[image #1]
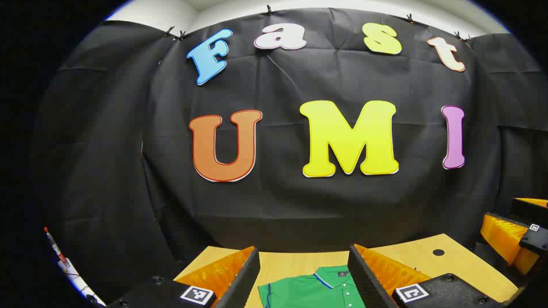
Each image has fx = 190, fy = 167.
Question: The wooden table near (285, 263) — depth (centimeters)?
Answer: about 51.6 centimetres

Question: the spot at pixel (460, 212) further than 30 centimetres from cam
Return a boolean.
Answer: true

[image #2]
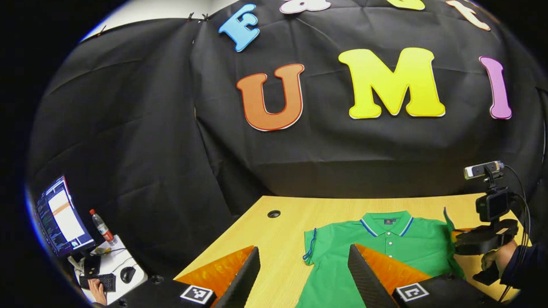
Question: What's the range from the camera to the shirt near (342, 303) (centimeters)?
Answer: about 22.2 centimetres

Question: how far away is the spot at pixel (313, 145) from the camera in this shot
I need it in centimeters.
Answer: about 64.5 centimetres

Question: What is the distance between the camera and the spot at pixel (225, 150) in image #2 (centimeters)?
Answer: about 81.8 centimetres

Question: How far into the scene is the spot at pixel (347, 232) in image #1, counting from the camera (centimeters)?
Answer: about 54.6 centimetres

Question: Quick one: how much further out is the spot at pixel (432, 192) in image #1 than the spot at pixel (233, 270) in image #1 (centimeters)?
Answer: about 37.6 centimetres

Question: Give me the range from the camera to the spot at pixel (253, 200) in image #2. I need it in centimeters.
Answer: about 86.9 centimetres

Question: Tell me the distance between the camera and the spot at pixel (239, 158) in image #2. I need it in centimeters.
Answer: about 79.0 centimetres

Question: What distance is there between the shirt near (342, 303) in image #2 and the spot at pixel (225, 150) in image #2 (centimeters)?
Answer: about 77.1 centimetres

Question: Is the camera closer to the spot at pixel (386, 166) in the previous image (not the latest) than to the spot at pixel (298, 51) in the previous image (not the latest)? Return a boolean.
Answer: true

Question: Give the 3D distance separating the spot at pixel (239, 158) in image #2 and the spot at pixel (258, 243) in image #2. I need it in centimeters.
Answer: about 42.1 centimetres

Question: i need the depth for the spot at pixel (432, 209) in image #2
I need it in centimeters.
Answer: about 41.0 centimetres

